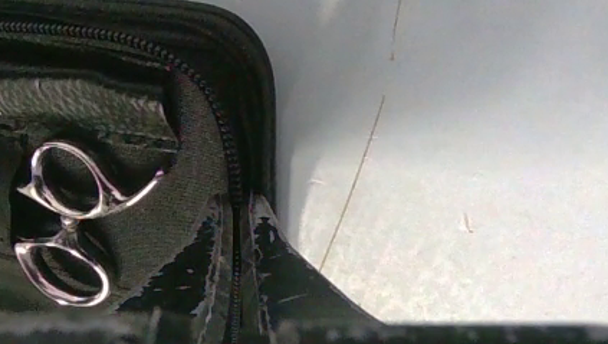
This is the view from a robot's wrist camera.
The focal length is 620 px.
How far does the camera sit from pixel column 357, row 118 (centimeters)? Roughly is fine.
The depth is 15 centimeters.
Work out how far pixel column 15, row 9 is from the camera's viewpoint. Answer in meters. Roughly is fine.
I'd estimate 0.15 meters.
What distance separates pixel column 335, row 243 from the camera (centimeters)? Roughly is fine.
It's 16 centimeters away.
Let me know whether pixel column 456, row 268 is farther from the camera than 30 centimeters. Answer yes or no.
no
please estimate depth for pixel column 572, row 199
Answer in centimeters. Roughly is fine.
14 centimeters or so.
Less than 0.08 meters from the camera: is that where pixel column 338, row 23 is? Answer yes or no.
no
